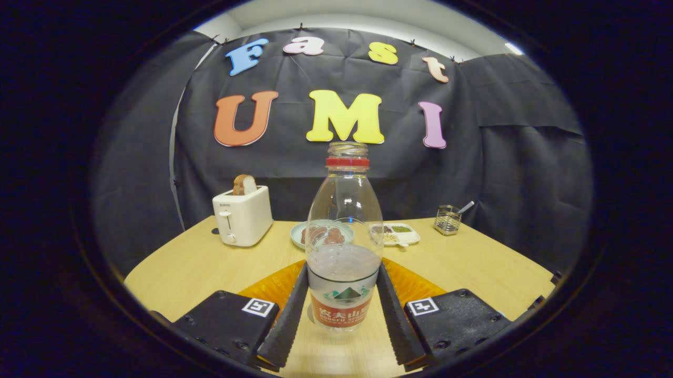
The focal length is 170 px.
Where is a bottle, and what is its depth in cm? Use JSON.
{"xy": [344, 224], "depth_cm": 10.6}
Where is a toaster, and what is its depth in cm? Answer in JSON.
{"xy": [244, 218], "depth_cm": 39.7}
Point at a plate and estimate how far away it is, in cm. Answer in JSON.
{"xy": [295, 232], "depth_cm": 52.5}
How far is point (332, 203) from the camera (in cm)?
10.9
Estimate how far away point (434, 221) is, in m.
0.668
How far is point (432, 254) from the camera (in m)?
0.413
